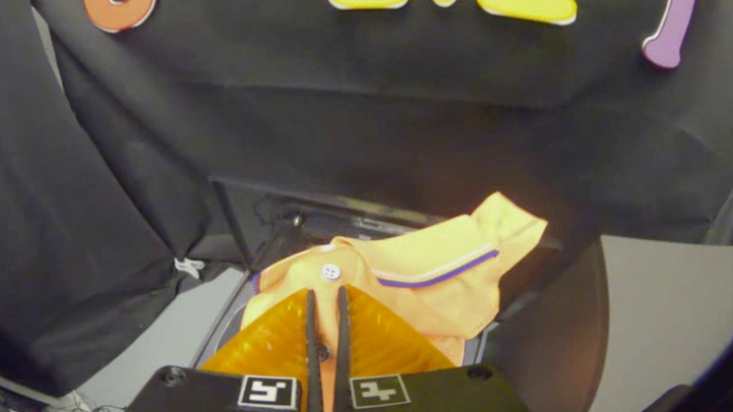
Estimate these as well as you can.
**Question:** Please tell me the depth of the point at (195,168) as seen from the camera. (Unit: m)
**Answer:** approx. 0.787 m

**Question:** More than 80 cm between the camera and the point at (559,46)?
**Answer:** nope

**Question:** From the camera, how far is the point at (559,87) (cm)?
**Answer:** approx. 40.9 cm

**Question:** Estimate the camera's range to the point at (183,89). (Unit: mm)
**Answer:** approx. 557 mm

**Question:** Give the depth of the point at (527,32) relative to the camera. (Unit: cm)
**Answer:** approx. 34.7 cm

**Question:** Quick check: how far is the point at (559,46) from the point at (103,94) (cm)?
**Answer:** approx. 102.8 cm

